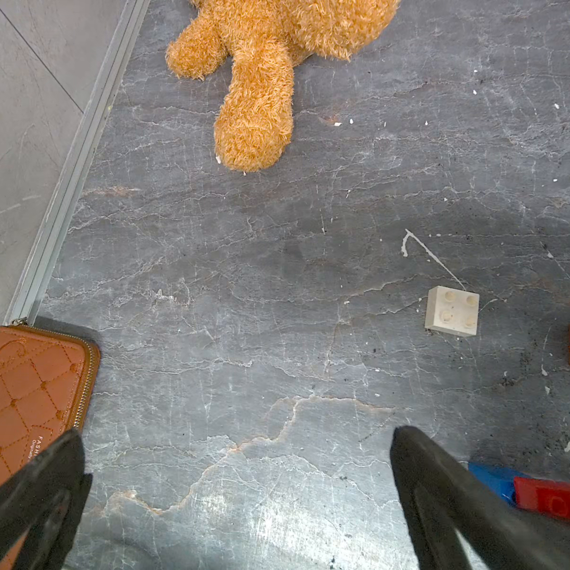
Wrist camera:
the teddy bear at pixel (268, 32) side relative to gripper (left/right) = right
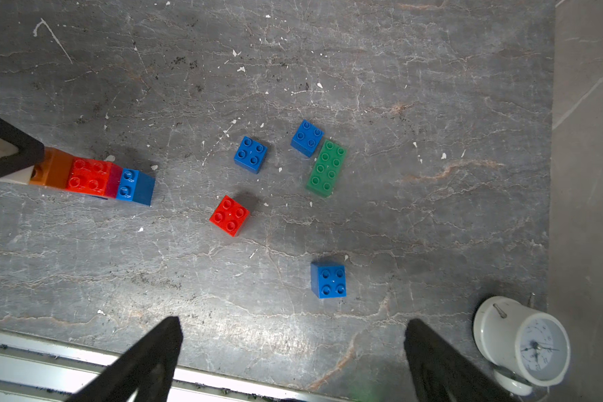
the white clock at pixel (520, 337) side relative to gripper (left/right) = right
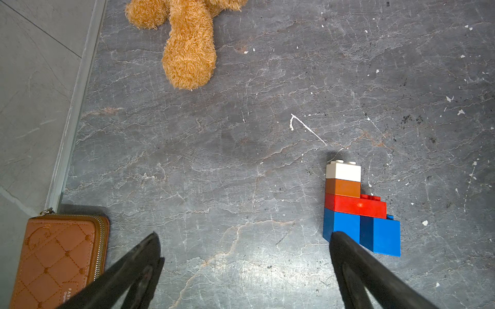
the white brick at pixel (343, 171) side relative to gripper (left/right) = right
